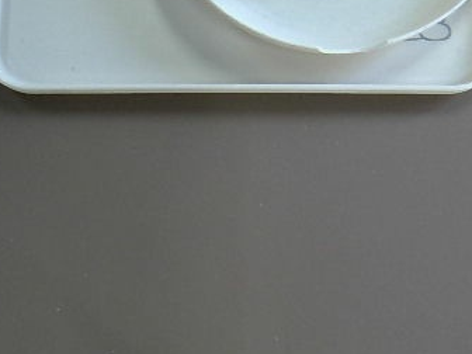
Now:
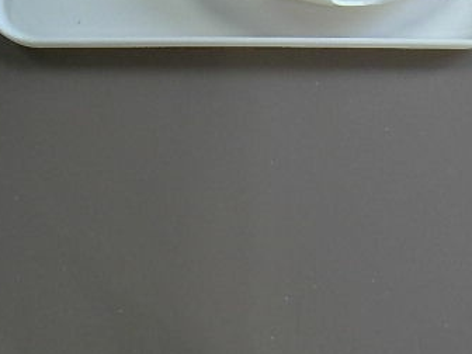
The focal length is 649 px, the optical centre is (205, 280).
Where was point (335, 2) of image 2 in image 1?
[321, 50]
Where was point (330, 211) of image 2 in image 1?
[319, 252]
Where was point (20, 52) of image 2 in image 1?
[16, 98]
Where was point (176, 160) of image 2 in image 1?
[168, 203]
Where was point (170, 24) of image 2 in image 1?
[162, 70]
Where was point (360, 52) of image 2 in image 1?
[347, 97]
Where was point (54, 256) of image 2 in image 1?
[48, 297]
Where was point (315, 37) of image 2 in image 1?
[303, 82]
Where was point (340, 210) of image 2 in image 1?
[328, 251]
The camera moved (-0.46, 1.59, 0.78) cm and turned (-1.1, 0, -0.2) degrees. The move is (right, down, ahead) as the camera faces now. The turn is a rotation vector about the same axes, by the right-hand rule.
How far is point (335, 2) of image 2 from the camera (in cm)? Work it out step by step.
Match in image 1: (321, 50)
Lens distortion: small
Corrected for the turn = (321, 50) rotated by (1.1, 0, 0.2) degrees = (323, 36)
Disparity in y = 36 - 2 = 34 px
Pixels from centre = 36 - 280 = -244 px
Depth = (focal length * move down - pixels from centre * move ahead) / disparity = (649 * 1.59 - (-244) * 0.78) / 34 = (1031.91 - (-190.32)) / 34 = 1222.23 / 34 = 35.9 cm
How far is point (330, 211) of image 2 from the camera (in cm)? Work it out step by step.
Match in image 1: (319, 252)
Lens distortion: small
Corrected for the turn = (319, 252) rotated by (1.1, 0, 0.2) degrees = (319, 240)
Disparity in y = 240 - 211 = 29 px
Pixels from centre = 240 - 280 = -40 px
Depth = (focal length * move down - pixels from centre * move ahead) / disparity = (649 * 1.59 - (-40) * 0.78) / 29 = (1031.91 - (-31.2)) / 29 = 1063.11 / 29 = 36.7 cm
